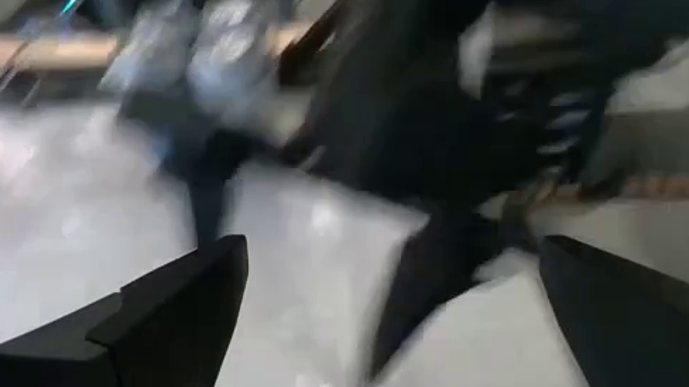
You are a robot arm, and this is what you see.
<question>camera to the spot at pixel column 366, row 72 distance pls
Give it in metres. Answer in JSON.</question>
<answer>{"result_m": 0.168}</answer>
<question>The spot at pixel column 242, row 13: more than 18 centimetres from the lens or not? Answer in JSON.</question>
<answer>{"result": true}</answer>
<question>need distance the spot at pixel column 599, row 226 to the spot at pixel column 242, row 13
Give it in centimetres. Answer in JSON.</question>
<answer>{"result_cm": 39.9}</answer>
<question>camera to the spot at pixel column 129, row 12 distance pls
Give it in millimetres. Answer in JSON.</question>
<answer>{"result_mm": 493}</answer>
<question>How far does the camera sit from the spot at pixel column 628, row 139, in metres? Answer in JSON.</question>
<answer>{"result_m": 0.513}</answer>
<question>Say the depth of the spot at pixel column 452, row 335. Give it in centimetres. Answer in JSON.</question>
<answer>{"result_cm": 34.9}</answer>
